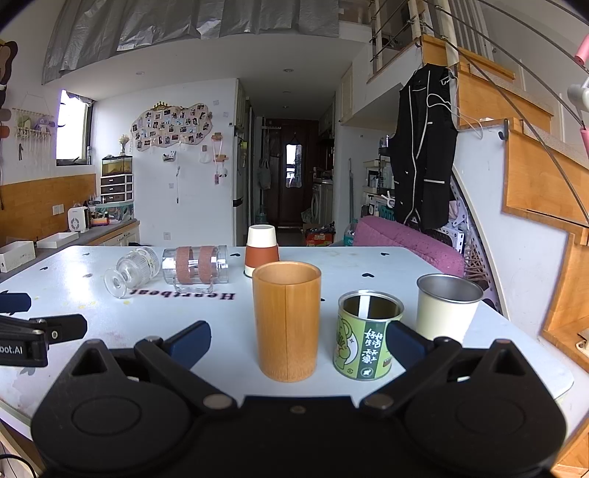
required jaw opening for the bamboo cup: 65 millimeters.
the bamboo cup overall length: 134 millimeters.
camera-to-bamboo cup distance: 254 millimeters.
